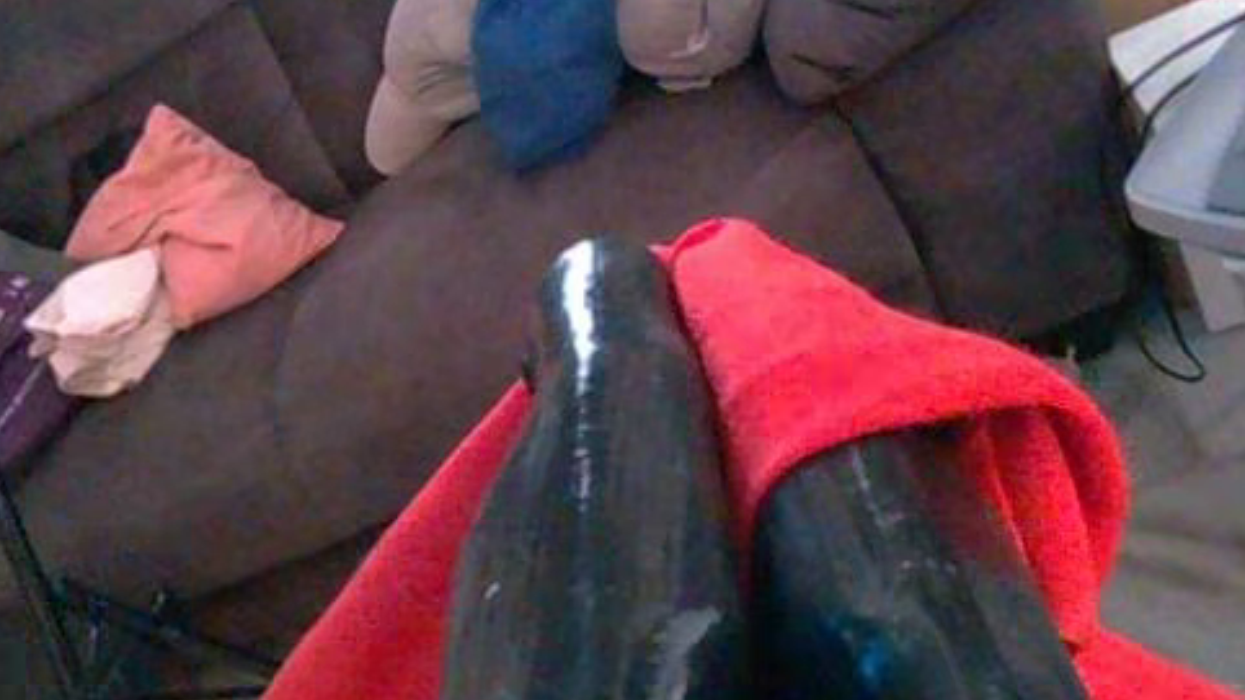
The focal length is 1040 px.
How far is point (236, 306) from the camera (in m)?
1.268
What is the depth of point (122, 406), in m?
1.247
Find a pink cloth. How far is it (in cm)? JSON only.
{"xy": [228, 228], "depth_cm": 127.2}
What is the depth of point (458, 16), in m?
1.153
